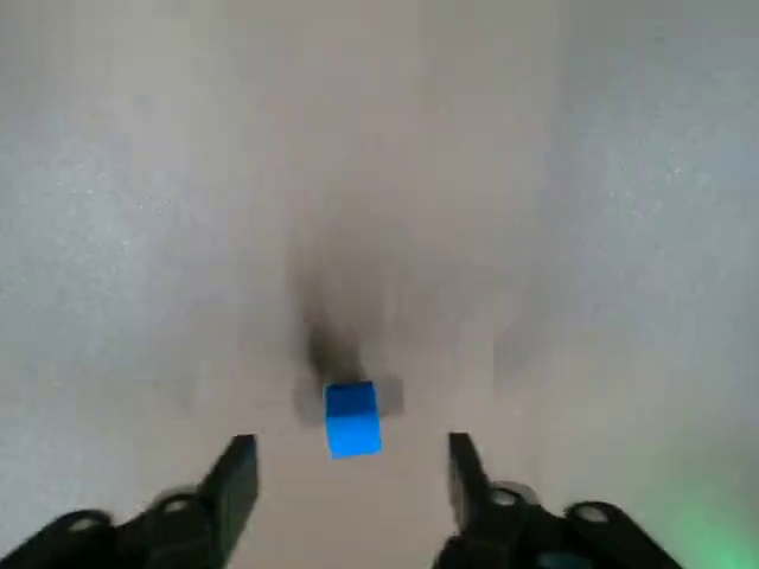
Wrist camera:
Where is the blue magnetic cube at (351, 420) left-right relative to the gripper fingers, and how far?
Left 0.002 m
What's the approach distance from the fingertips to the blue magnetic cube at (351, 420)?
0.010 m
